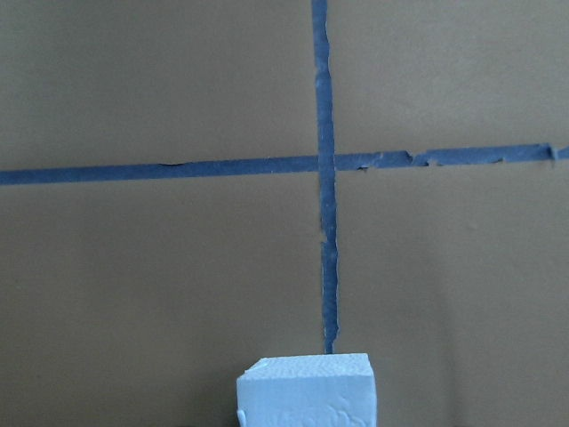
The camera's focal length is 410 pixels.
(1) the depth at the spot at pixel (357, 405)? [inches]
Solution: 6.6 in.
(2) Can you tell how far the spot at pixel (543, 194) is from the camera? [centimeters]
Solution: The depth is 22.9 cm.
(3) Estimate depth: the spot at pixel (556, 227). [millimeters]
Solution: It's about 226 mm away.
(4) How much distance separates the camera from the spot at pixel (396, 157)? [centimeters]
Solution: The camera is 24.2 cm from the spot at pixel (396, 157).
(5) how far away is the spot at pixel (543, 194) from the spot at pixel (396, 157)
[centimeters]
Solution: Just about 8.3 cm.
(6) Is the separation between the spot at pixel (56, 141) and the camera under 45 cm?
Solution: yes
